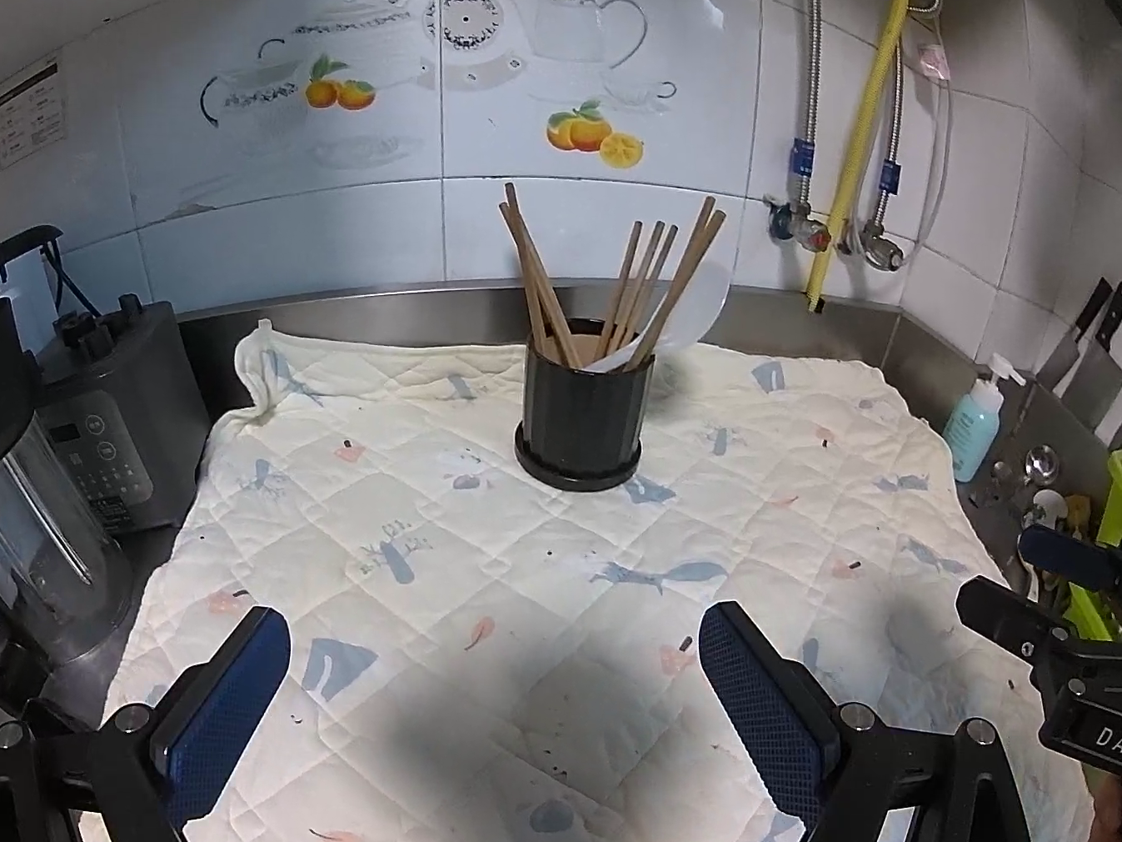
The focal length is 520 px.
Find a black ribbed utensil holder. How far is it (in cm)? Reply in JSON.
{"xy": [575, 439], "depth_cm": 39.8}
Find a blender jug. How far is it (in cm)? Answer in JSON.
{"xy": [57, 586], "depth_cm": 26.0}
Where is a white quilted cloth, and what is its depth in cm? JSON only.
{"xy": [492, 759], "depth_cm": 24.9}
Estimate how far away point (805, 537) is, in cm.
37.3
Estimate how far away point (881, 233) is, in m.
0.444
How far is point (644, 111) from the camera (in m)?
0.405
